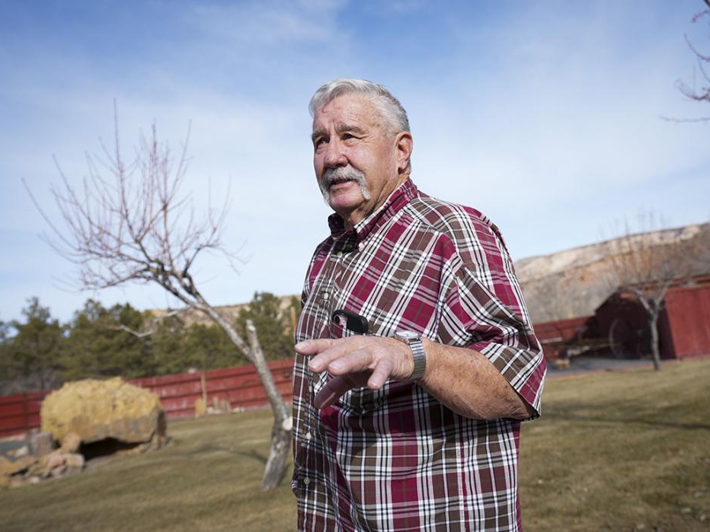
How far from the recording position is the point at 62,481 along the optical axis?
10.1 meters

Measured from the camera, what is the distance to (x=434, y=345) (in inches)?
42.0

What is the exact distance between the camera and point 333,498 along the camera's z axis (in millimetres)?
1541

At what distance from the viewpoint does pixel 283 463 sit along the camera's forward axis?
22.6 feet

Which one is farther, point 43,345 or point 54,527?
point 43,345

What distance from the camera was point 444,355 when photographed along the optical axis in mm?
1075

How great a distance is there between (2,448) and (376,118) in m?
17.9

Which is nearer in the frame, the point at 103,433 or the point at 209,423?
the point at 103,433

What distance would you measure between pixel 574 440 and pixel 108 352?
25.5 metres

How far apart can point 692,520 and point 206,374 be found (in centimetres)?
2131

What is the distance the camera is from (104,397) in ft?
43.9

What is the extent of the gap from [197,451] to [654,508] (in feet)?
30.7

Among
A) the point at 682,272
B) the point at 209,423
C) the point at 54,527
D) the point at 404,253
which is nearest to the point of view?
the point at 404,253

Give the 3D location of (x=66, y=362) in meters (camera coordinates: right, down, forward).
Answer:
(-15.02, 5.04, 28.65)

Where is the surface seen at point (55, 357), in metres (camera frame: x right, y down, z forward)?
(-17.16, 5.24, 31.56)

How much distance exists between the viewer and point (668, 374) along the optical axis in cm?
1375

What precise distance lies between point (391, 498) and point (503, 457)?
0.30 metres

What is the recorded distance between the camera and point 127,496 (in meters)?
7.84

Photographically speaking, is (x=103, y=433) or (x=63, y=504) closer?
(x=63, y=504)

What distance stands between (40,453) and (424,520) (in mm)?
13071

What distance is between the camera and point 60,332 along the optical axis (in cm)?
3225

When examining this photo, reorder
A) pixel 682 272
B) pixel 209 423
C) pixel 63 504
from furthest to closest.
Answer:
pixel 682 272 > pixel 209 423 > pixel 63 504

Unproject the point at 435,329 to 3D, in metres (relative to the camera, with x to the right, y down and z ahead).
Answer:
(0.20, 0.16, 1.36)
